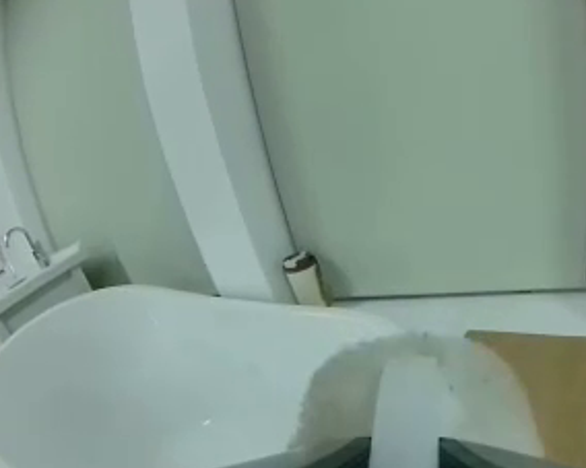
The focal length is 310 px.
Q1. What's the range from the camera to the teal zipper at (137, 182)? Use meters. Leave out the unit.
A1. Not found

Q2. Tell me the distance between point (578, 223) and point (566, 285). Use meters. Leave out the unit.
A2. 0.168

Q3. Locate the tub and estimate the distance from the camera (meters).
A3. (135, 378), 1.014 m

